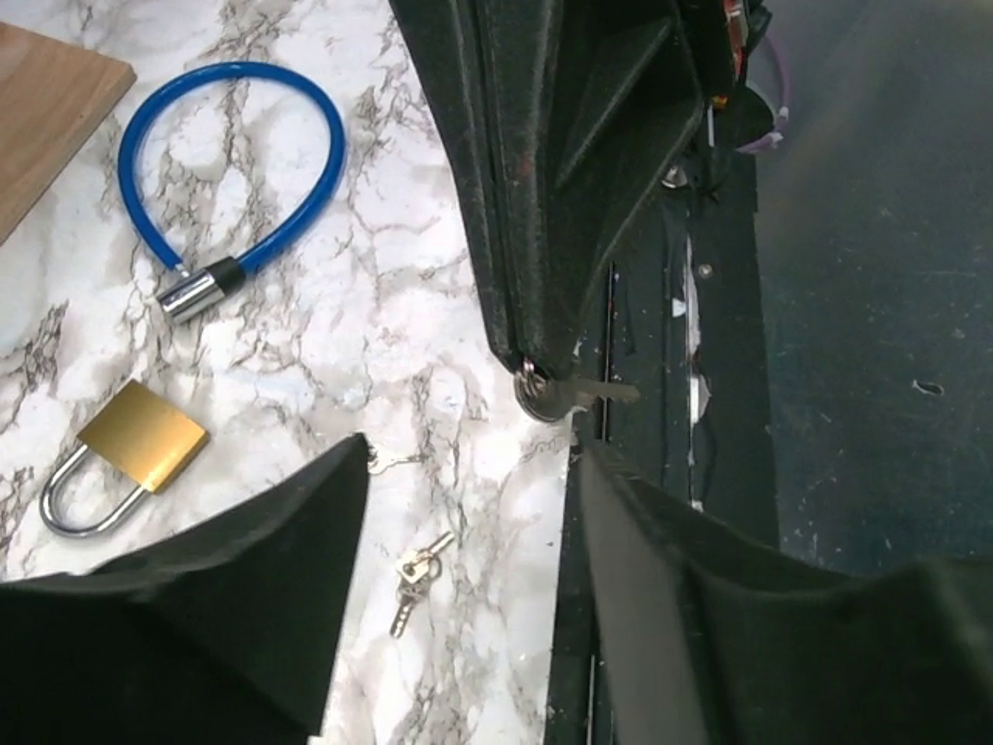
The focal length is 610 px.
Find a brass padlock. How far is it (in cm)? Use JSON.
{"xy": [140, 433], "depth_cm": 39.0}
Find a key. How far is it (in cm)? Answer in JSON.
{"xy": [419, 565], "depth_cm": 38.9}
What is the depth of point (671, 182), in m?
0.529
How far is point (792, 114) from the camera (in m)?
0.583
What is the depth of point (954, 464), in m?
0.456
